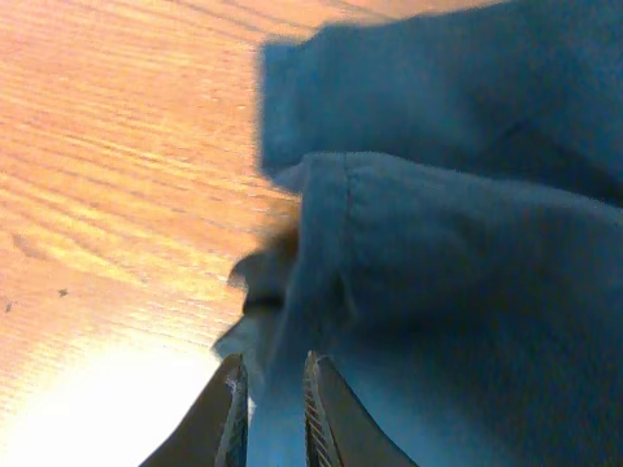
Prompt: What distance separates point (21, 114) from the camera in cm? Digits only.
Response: 28.6

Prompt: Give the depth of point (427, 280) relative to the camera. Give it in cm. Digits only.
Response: 25.8

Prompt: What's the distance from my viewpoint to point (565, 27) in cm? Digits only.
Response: 30.1

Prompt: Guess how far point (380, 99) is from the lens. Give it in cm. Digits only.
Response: 28.9

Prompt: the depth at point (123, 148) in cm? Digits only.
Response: 28.4

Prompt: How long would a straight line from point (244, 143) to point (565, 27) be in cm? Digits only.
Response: 23.2

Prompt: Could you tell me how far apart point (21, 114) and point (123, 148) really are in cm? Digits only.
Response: 8.4

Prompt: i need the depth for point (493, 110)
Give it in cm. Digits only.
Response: 28.8

